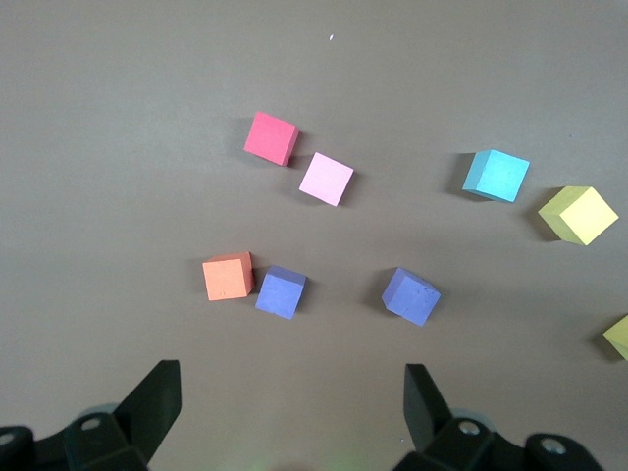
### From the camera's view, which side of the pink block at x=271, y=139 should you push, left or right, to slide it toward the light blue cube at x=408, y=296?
left

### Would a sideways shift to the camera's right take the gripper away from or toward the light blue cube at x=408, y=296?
toward

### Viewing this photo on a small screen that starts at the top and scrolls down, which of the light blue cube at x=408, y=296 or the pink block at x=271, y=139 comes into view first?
the pink block

